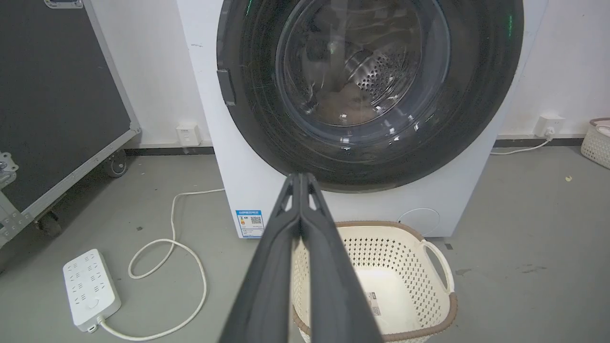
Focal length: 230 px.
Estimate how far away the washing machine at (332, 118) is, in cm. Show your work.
True size ≈ 60.1 cm
Endpoints: (206, 118), (503, 118)
Size in the image = 503 - 206 = 297 px
Distance = focal length · true size / size in the image = 230 · 60.1 / 297 = 46.5 cm
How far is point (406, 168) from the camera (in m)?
0.478
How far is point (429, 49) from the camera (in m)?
0.415
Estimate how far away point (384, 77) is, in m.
0.461
